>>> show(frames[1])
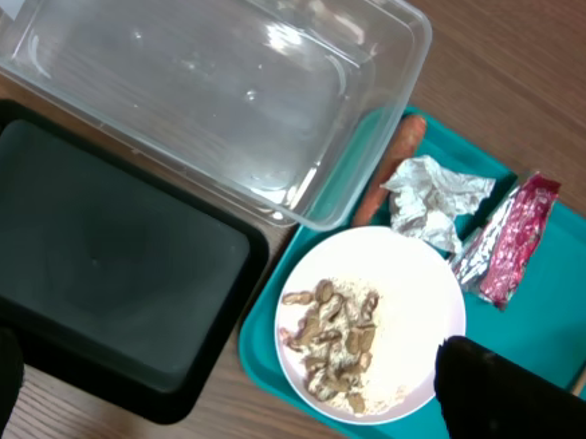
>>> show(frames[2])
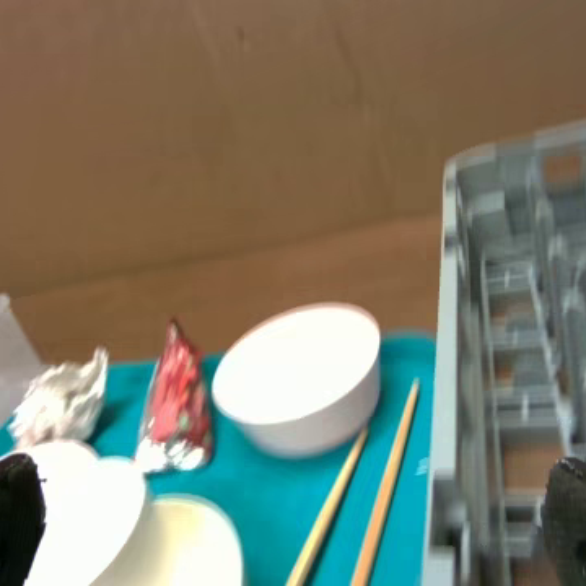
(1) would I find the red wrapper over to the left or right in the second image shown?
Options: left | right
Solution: left
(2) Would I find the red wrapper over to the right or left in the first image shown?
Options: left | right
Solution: right
